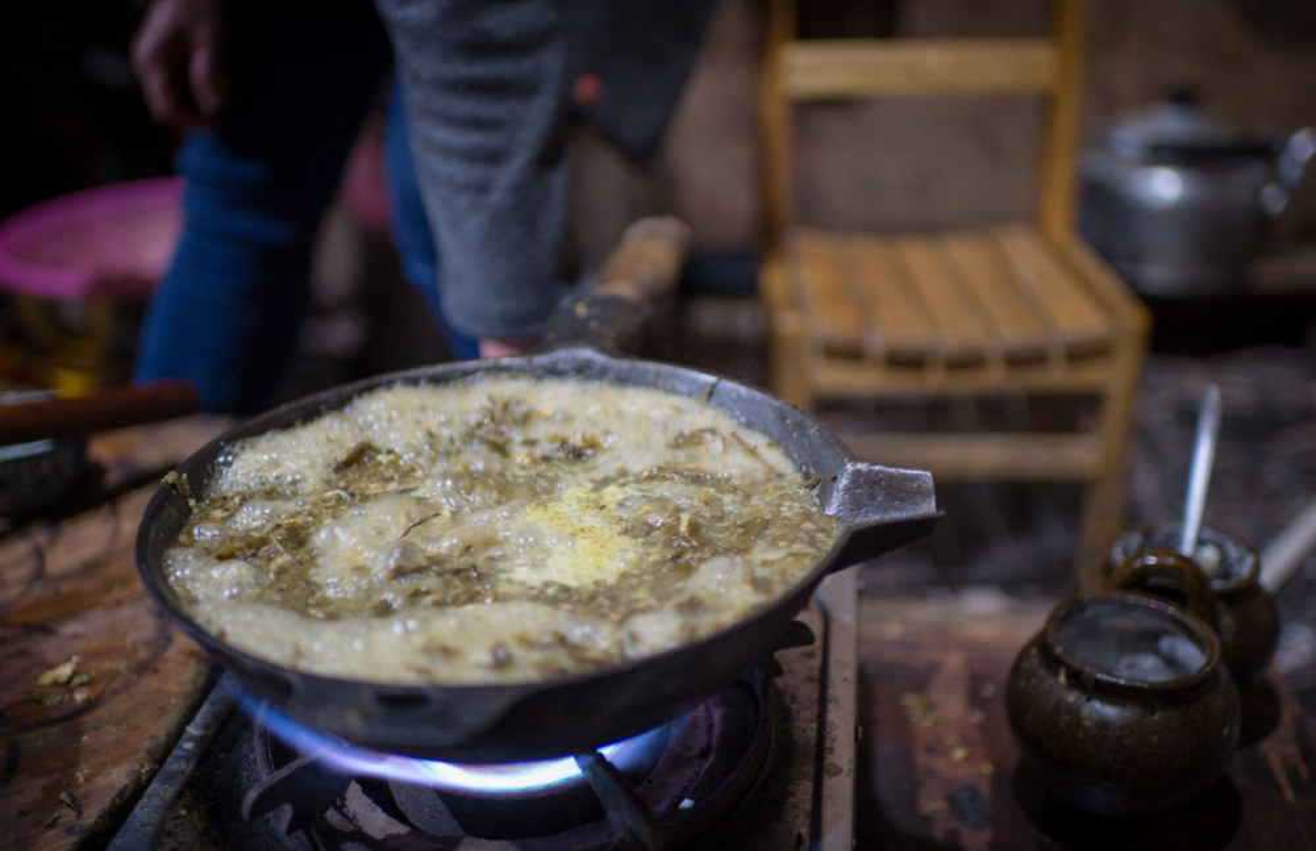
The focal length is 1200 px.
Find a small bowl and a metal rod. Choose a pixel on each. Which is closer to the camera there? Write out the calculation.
Small bowl: pixel (1124, 704), depth ~ 52.3 cm
Metal rod: pixel (1200, 468), depth ~ 65.5 cm
Compare the depths: 52.3 < 65.5
Answer: small bowl
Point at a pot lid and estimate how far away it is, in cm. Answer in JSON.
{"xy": [1182, 133], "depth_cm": 130.9}
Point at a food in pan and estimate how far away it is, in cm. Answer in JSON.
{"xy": [492, 530], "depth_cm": 51.0}
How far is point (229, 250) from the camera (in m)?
0.903
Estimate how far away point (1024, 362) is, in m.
1.017
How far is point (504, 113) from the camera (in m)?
0.671
